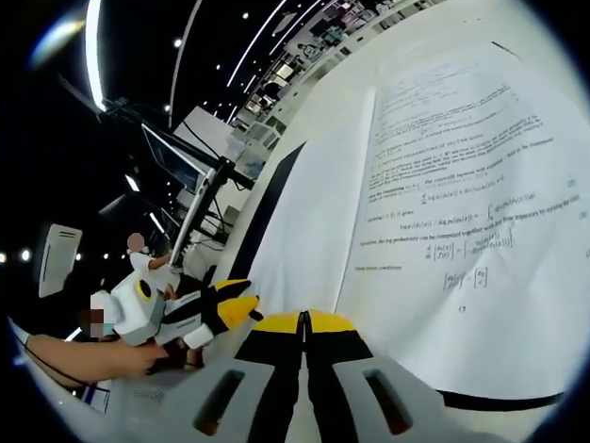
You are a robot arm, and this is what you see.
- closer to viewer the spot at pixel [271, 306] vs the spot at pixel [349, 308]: The spot at pixel [349, 308]
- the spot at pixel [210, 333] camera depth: 175mm
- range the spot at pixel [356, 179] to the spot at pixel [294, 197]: 117mm
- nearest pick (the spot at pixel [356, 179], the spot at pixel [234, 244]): The spot at pixel [356, 179]
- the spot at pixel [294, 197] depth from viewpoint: 263mm
